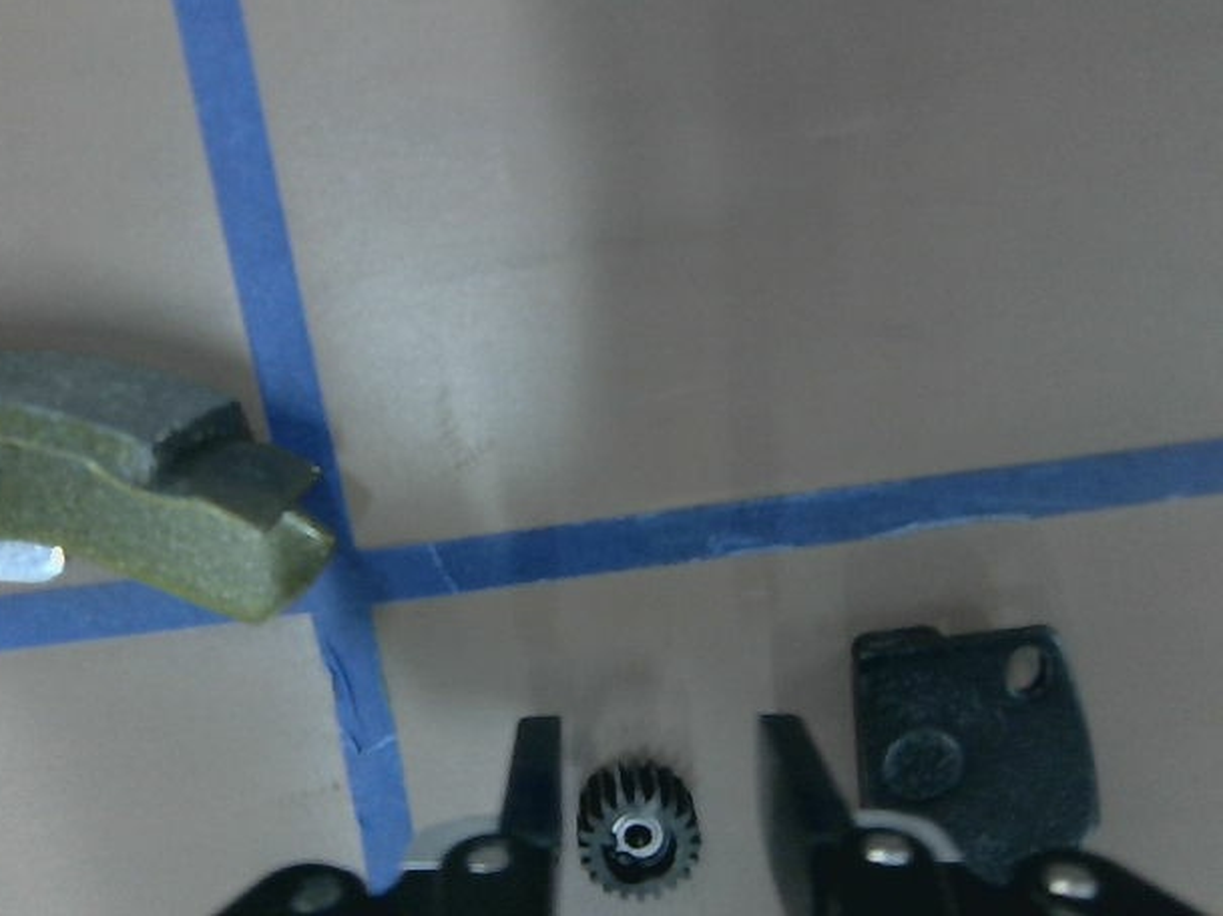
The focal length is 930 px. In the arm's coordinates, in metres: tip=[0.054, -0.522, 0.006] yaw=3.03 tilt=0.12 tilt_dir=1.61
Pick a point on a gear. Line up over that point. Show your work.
Gear: at (635, 820)
Going straight down, the gripper lands at: (653, 742)
Error right in the image ≈ -0.004 m
Error up in the image ≈ -0.011 m
Image right, in the arm's axes = (cos(yaw), sin(yaw)) = (cos(3.03), sin(3.03)) = (-0.994, 0.111)
Image up, in the arm's axes = (-sin(yaw), cos(yaw)) = (-0.111, -0.994)
Move = error right * image right + error up * image up = -0.004 * (-0.994, 0.111) + (-0.011) * (-0.111, -0.994) = (0.005, 0.010) m
Target = tip + move = (0.054, -0.522) + (0.005, 0.010) = (0.059, -0.512) m
Distance to move = sqrt(0.005^2 + 0.010^2) = 0.011 m
Lined up to begin with (within 0.02 m)? 0.011 < 0.02, so yes
